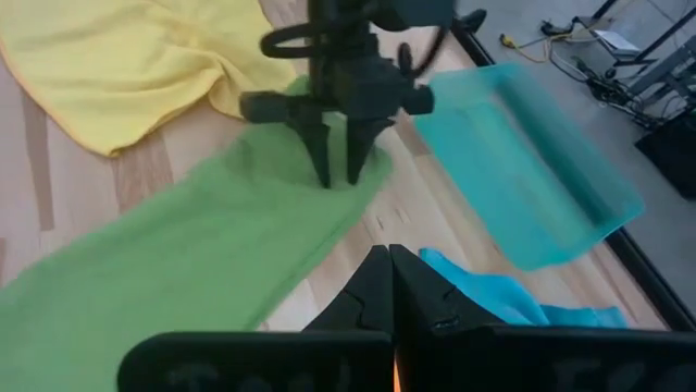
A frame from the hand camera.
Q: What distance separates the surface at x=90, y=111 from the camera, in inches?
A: 13.0 in
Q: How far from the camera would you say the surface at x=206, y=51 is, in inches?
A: 16.1 in
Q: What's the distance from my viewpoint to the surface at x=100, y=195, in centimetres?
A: 29.5 cm
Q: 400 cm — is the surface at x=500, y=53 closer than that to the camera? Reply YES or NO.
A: YES
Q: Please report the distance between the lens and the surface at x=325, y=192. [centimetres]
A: 36.5 cm
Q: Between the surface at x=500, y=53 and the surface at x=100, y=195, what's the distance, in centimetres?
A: 265.1 cm
